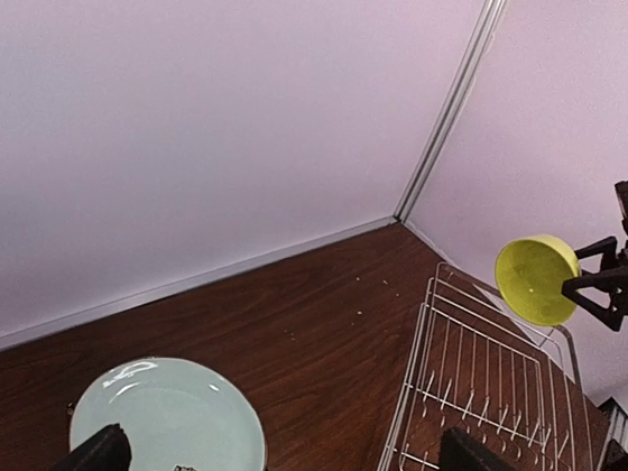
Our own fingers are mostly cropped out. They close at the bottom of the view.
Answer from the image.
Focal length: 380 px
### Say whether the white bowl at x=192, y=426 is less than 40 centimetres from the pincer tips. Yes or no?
Yes.

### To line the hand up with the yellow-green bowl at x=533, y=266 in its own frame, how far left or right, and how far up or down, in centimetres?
Right: 29.3 centimetres / down: 7.7 centimetres.

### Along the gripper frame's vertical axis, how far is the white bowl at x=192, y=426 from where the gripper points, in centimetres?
Down: 22.0 centimetres.

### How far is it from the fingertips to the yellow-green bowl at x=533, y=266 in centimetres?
Approx. 41.1 centimetres.

